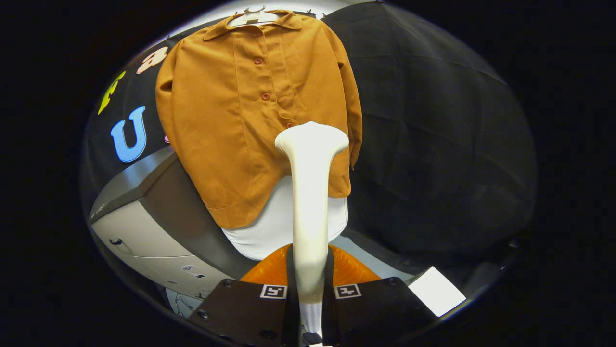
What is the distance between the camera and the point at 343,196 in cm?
40.2

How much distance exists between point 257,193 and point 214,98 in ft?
0.798

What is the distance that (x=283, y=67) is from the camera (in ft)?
0.773

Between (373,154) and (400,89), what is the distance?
1.399ft

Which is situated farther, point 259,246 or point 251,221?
point 259,246

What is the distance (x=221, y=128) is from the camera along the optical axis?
0.247 m

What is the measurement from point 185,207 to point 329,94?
1.388 ft

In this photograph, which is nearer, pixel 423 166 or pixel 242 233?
pixel 242 233

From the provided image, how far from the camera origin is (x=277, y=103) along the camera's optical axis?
0.896 feet

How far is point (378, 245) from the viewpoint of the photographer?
102.0 centimetres

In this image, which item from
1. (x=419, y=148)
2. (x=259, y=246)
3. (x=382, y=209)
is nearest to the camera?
(x=259, y=246)

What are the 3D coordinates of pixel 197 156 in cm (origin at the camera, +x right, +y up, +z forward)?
(-21.6, 5.1, 23.8)

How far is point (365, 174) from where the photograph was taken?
2.961ft

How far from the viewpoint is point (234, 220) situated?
325mm

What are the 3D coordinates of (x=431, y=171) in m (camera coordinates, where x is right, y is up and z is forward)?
(0.527, 0.043, 0.547)

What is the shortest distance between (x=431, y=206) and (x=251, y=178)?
2.551 feet

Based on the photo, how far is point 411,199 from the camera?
0.690 metres

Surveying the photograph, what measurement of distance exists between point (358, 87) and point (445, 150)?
0.558m

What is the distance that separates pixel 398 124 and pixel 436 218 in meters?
0.559

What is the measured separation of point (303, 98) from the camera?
11.37 inches

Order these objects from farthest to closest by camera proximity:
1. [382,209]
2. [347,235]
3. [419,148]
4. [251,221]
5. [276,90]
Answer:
[347,235] > [382,209] > [419,148] > [251,221] > [276,90]

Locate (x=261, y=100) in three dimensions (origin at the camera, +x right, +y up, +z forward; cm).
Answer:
(-9.7, 17.4, 25.8)

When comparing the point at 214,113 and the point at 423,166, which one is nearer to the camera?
the point at 214,113
